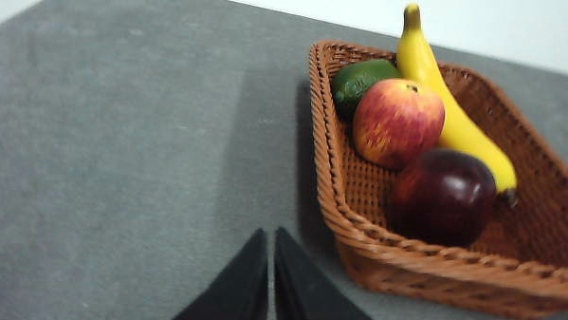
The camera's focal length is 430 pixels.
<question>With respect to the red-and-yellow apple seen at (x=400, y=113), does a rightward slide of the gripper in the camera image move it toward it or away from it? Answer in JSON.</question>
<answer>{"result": "toward it"}</answer>
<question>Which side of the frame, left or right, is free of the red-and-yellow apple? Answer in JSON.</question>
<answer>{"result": "left"}</answer>
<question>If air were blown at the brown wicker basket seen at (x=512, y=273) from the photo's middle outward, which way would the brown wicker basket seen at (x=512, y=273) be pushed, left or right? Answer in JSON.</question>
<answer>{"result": "right"}</answer>
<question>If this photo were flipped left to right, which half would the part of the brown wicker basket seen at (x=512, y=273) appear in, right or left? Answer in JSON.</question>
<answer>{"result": "left"}</answer>
